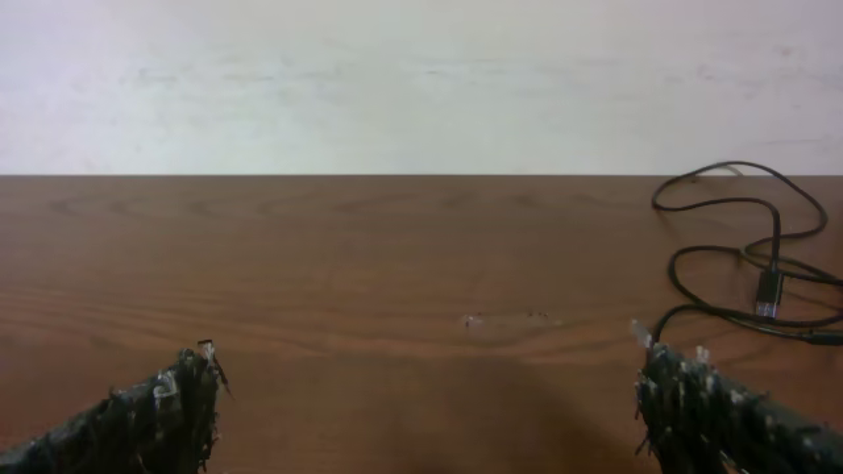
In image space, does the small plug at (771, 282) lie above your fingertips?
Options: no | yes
yes
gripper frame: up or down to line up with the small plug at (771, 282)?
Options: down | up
down
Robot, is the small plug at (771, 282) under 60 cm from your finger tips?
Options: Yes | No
Yes
